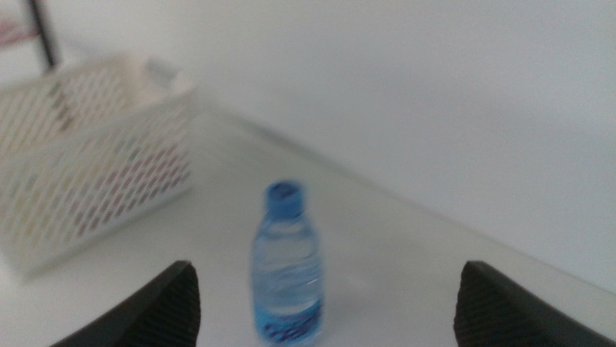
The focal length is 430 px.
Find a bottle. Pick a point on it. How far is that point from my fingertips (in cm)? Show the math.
Where the fingertips would meet: at (332, 289), depth ≈ 11.9 cm
Bottle: at (287, 263), depth ≈ 34.4 cm
Forward = object depth - fingertip depth = 34.4 - 11.9 = 22.5 cm
Right of the fingertips ≈ -2.3 cm
Down from the fingertips ≈ 4.0 cm
Distance = sqrt(forward^2 + right^2 + down^2) = sqrt(22.5^2 + (-2.3)^2 + 4.0^2) = 23.0 cm
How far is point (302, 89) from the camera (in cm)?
64.1
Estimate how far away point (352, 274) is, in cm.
49.5
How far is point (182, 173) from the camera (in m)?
0.580
